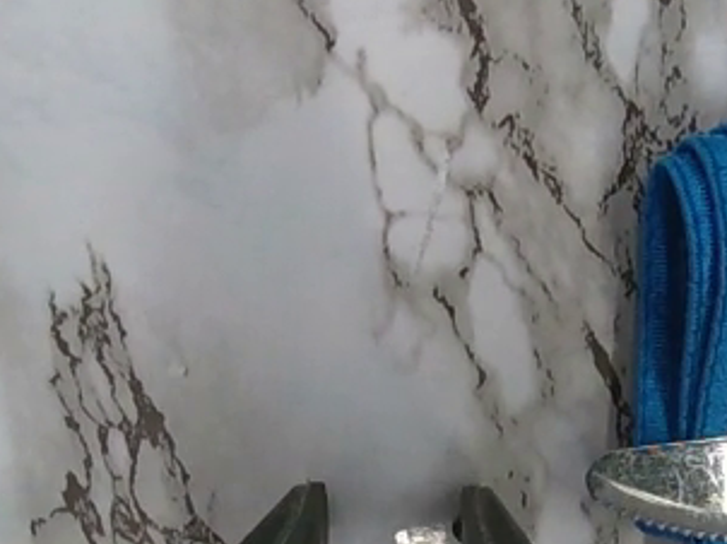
<question>Does the gap between the lens and the spot at pixel (581, 287) exceed 30 cm? True or false?</question>
<answer>false</answer>
<question>What's the range from the camera to the spot at pixel (30, 492)? Give it in cm.</question>
<answer>roughly 15.3 cm</answer>
<question>Estimate the real-world distance between the spot at pixel (34, 318) and the spot at pixel (581, 287). Give it in cm.</question>
<answer>roughly 8.2 cm</answer>
<question>please estimate depth for the spot at pixel (588, 429)
Give it in cm.</question>
<answer>roughly 14.4 cm</answer>
<question>Tell me the distance between the spot at pixel (588, 429) and the spot at pixel (540, 287). Give it in cm.</question>
<answer>roughly 2.4 cm</answer>
